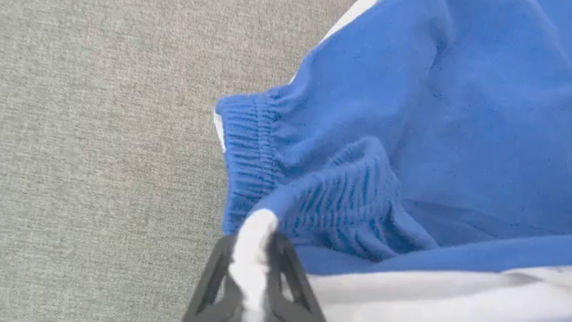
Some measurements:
Operator: Depth estimate for pixel x=171, y=128, please. I need it in m. Number only.
Robot: 0.182
Operator: From the camera's point of view, which is nearer: pixel x=73, y=226 or pixel x=221, y=74?
Robot: pixel x=73, y=226
Operator: Tell me how far into the scene pixel x=396, y=124 sits, measured from the camera. I need it in m. Number only.
Robot: 0.176
Operator: How far from the camera would you say pixel x=251, y=61 is, in m? Number only.
Robot: 0.198
Operator: In this picture, how far from the camera is pixel x=298, y=117, in m? Number only.
Robot: 0.168
